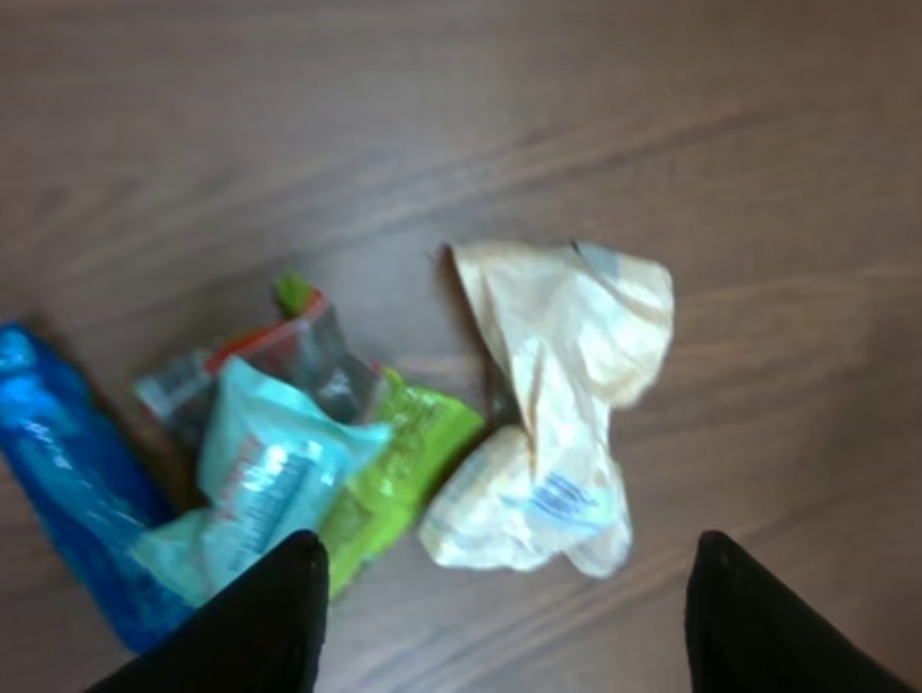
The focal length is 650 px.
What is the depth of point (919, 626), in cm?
49.6
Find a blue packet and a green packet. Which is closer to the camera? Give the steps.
Blue packet: pixel (93, 495), depth: about 29.8 cm
Green packet: pixel (384, 497), depth: about 34.4 cm
Compare the depths: 29.8 < 34.4
Closer to the camera: blue packet
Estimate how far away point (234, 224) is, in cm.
34.8
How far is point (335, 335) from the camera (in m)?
0.319
